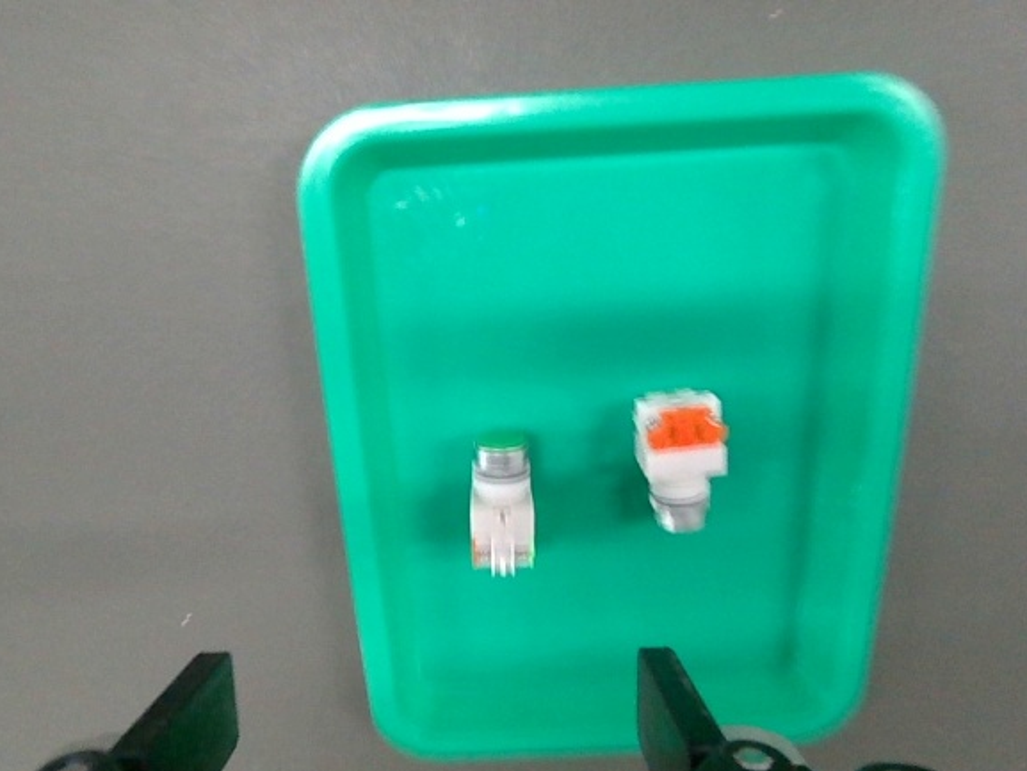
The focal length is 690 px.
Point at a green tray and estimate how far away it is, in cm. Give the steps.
Pixel: (531, 262)
Edges: (332, 439), (909, 400)
Size in pixels = sqrt((909 - 332)^2 + (439 - 400)^2) = 578 px
True size: about 26.2 cm
Distance = focal length * true size / size in pixels = 690 * 26.2 / 578 = 31.3 cm
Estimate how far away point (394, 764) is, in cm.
41.7
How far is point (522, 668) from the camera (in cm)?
39.2
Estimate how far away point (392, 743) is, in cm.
37.8
